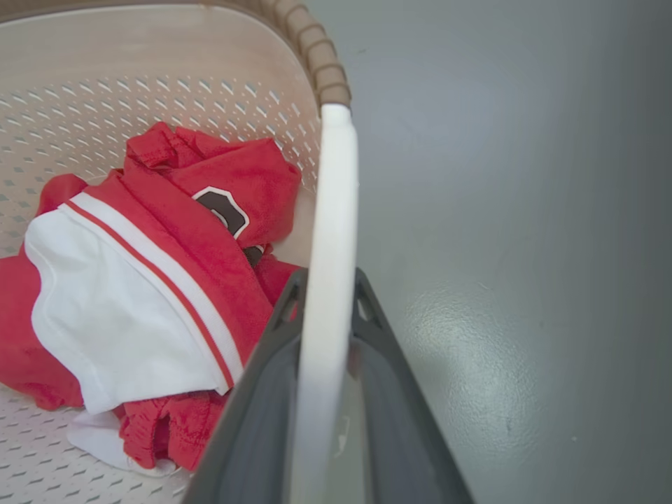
[request] depth of the spot at pixel <537, 312>
A: 906 millimetres
B: 444 millimetres
C: 218 millimetres
[reply] C
[request] distance camera the spot at pixel <67, 182>
A: 436 millimetres
B: 889 millimetres
C: 213 millimetres
[reply] C
[request] What distance is the spot at pixel <639, 428> from the camera at?
A: 61 millimetres
B: 352 millimetres
C: 197 millimetres
D: 110 millimetres
[reply] C
